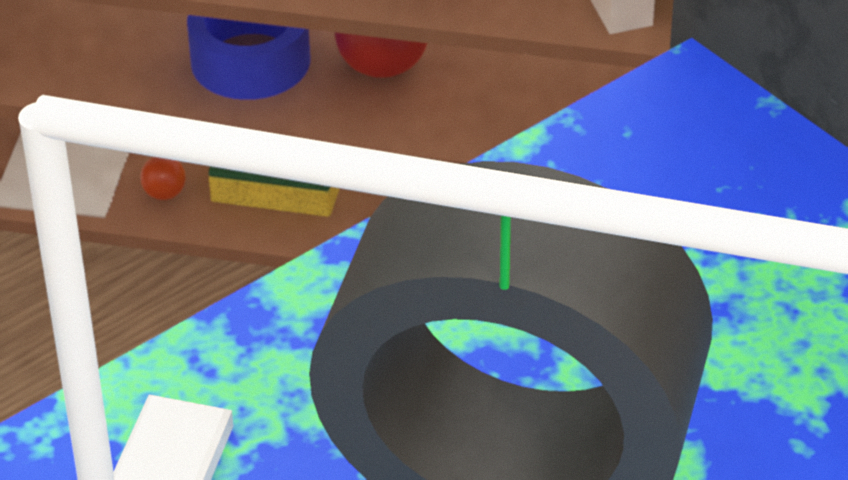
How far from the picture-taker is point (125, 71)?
7.190ft

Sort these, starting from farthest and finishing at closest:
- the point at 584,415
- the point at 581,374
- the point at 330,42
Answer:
the point at 330,42
the point at 581,374
the point at 584,415

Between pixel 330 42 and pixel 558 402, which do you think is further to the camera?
pixel 330 42

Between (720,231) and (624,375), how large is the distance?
6.6 centimetres

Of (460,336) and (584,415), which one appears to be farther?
(460,336)

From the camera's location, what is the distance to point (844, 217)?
933 millimetres

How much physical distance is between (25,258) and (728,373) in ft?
4.749

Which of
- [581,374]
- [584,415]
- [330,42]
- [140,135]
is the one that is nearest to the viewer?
[140,135]

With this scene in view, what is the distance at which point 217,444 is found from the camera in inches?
33.08

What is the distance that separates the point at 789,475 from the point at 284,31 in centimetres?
141.4

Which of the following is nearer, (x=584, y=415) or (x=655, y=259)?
(x=655, y=259)

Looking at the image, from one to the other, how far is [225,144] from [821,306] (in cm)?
32.4

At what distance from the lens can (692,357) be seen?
2.275ft

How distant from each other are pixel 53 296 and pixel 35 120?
0.217 feet

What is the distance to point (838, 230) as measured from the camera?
0.619 m

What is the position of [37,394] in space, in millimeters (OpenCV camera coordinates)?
(-331, 132, 2124)

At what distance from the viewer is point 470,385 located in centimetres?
75.3

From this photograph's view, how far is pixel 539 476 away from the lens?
0.729 metres

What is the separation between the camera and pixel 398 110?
2150 millimetres

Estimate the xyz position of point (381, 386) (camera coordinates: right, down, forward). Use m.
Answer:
(-0.012, 0.043, 0.722)

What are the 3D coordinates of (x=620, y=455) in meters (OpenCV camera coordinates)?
(0.055, 0.061, 0.700)

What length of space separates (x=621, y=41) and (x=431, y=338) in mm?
1267

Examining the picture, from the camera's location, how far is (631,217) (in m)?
0.626
